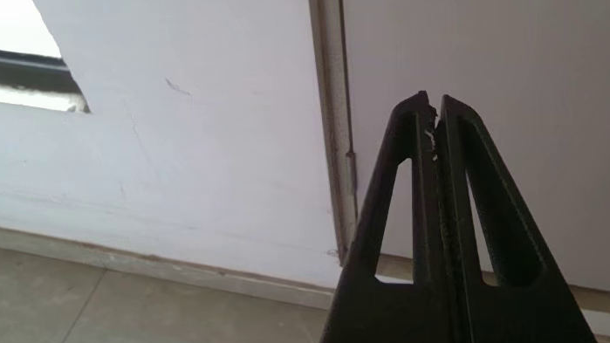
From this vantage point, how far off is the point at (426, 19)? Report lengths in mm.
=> It's roughly 693 millimetres from the lens.
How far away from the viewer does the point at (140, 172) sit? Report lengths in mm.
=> Around 1064 millimetres.
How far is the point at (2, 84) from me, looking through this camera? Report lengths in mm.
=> Approximately 1019 millimetres.
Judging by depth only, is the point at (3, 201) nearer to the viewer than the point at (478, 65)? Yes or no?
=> no
